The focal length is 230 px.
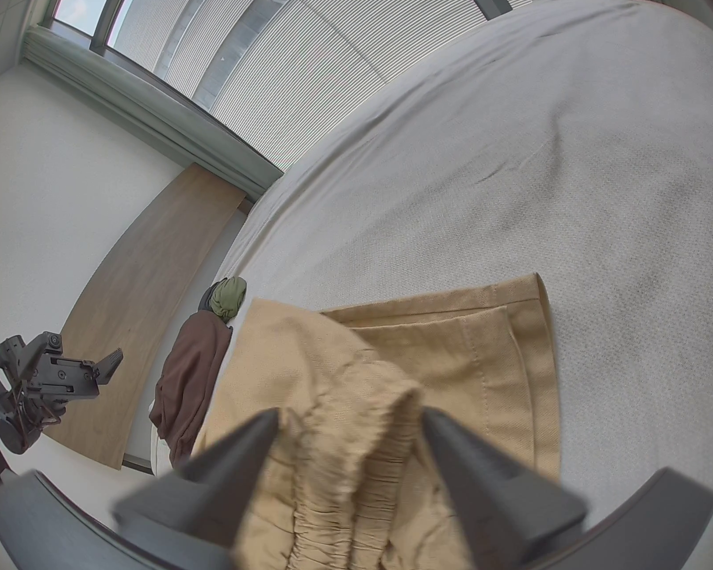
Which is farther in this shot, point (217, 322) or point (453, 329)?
point (217, 322)

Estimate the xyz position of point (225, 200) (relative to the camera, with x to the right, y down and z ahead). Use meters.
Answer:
(-0.752, -0.495, 1.171)

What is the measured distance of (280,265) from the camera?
377mm

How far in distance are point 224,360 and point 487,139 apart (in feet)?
1.62

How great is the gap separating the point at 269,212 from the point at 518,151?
0.74m

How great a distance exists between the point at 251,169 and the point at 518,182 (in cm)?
136.9

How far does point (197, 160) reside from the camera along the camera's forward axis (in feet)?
3.46

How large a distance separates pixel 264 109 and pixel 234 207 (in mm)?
564

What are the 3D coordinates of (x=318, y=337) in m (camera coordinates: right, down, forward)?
(-0.024, 0.032, 0.139)

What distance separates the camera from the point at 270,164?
1162 millimetres

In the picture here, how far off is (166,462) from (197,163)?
56.59 inches

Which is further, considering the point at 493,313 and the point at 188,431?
the point at 188,431

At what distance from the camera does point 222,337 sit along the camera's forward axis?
15.80 inches

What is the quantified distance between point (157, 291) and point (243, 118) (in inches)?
38.70

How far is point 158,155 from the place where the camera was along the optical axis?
3.200ft

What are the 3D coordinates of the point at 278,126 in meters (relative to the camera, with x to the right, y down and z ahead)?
(-0.406, -0.847, 1.043)

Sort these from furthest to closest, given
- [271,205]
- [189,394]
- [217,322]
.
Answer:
[271,205] → [217,322] → [189,394]

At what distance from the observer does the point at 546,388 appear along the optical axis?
74 mm

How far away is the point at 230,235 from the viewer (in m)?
1.15

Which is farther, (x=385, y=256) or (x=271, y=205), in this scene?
(x=271, y=205)

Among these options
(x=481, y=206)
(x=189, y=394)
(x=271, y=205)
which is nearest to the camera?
(x=481, y=206)

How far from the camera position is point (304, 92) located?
90.3cm

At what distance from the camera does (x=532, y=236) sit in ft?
0.36
